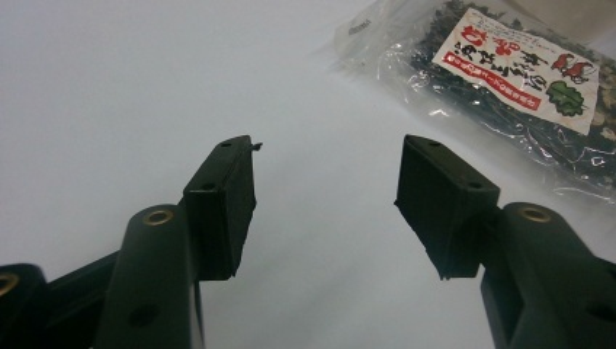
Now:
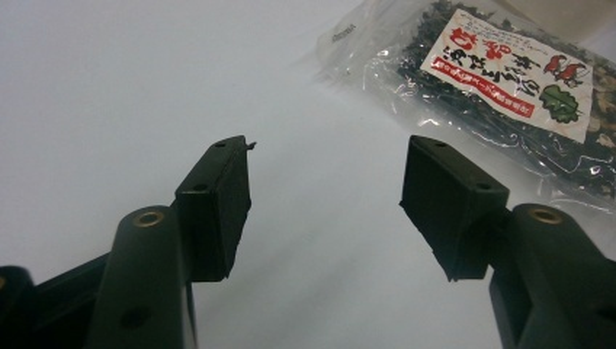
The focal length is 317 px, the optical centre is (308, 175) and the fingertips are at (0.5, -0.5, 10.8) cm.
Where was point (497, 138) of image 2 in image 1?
[504, 129]
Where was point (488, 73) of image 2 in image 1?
[497, 68]
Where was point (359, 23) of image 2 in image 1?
[374, 19]
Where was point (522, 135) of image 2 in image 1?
[528, 126]
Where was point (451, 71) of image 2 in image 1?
[461, 65]
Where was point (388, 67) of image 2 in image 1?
[402, 59]
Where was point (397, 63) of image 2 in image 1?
[410, 55]
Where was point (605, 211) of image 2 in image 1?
[606, 200]
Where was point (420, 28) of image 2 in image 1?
[433, 24]
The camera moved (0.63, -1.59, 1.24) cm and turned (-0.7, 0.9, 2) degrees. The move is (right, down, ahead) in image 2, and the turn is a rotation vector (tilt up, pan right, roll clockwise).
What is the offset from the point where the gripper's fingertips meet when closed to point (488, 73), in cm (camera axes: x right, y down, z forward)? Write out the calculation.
Same point in image 1: (497, 68)
Lens distortion: small
Corrected for the turn = (497, 68) rotated by (0.7, -0.9, -2) degrees = (487, 58)
Shift in y = 58 - 73 = -15 px
Pixels from centre = 58 - 175 = -117 px
Depth = (focal length · move down - pixels from centre · move ahead) / shift = (317 · (-1.59) - (-117) · 1.24) / (-15) = (-504.03 - (-145.08)) / (-15) = -358.95 / (-15) = 23.9 cm
Right of the camera ≈ 13.8 cm
Down from the camera ≈ -7.7 cm
Offset = (right, down, depth) - fingertips = (13.8, -7.7, 23.9) - (0.5, -0.5, 10.8) = (13.3, -7.2, 13.1) cm
Between the fingers? no
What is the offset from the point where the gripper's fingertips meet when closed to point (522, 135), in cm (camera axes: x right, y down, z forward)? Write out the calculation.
Same point in image 1: (528, 126)
Lens distortion: small
Corrected for the turn = (528, 126) rotated by (0.7, -0.9, -2) degrees = (519, 115)
Shift in y = 115 - 135 = -20 px
Pixels from centre = 115 - 175 = -60 px
Depth = (focal length · move down - pixels from centre · move ahead) / shift = (317 · (-1.59) - (-60) · 1.24) / (-20) = (-504.03 - (-74.4)) / (-20) = -429.63 / (-20) = 21.5 cm
Right of the camera ≈ 14.7 cm
Down from the camera ≈ -2.7 cm
Offset = (right, down, depth) - fingertips = (14.7, -2.7, 21.5) - (0.5, -0.5, 10.8) = (14.2, -2.2, 10.7) cm
Between the fingers? no
